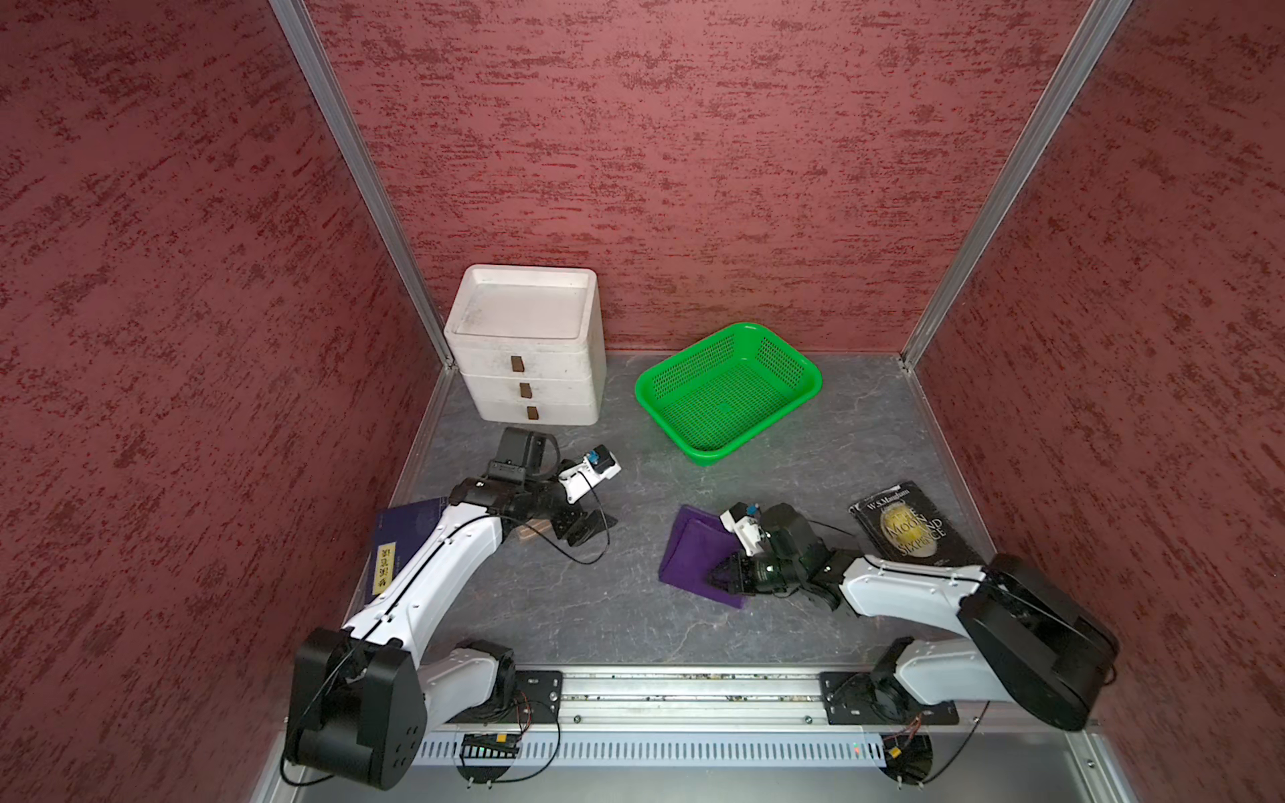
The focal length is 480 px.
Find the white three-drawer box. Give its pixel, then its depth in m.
(529, 343), 0.903 m
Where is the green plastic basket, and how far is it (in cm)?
(707, 397), 114.1 cm
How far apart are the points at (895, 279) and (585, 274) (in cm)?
69.7
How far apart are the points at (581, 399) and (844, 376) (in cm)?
64.9
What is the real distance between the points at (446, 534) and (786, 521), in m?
0.449
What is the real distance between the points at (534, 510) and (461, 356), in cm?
40.7
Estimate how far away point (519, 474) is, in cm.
64.8
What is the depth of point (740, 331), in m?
1.155
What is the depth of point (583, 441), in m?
1.065
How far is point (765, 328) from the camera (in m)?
1.157
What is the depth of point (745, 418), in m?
1.102
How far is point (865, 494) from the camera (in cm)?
99.0
